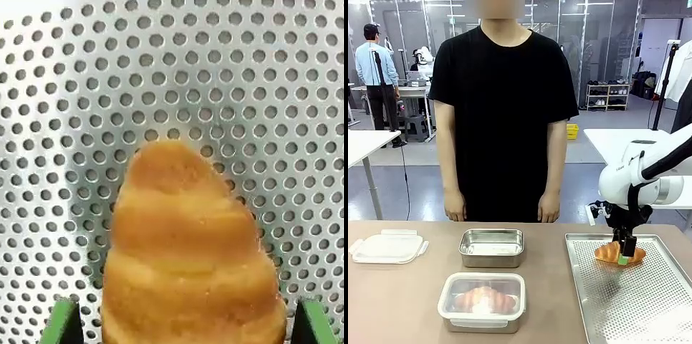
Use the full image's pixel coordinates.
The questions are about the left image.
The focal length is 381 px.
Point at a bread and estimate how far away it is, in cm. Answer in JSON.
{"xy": [191, 288], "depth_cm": 11.2}
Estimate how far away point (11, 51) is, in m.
0.128
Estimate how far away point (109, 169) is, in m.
0.145
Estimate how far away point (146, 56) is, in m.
0.131
